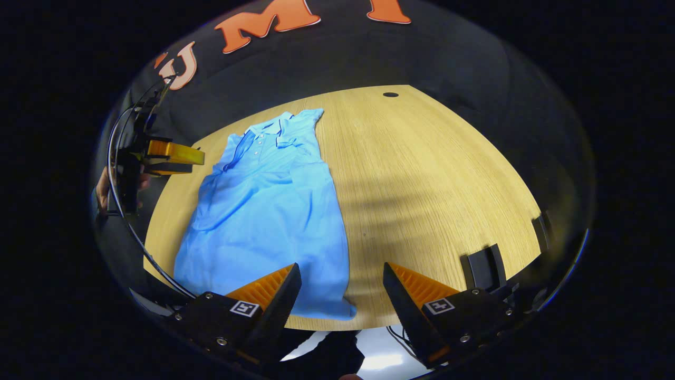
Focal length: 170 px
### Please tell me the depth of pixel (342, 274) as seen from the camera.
About 16.9 cm.

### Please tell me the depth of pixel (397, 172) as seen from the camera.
About 24.6 cm.

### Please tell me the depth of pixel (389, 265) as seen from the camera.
About 13.3 cm.

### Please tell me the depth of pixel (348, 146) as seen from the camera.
About 30.5 cm.

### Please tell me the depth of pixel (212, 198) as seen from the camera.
About 28.3 cm.

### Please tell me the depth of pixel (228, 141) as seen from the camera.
About 41.5 cm.

